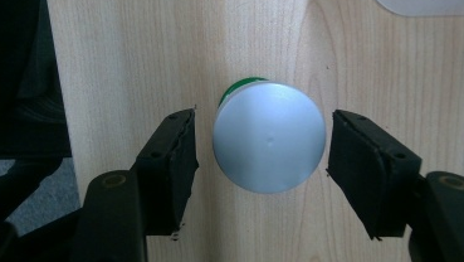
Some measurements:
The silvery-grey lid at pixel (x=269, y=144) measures 4.0 cm across.
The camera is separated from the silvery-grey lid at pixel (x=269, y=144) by 9.6 cm.
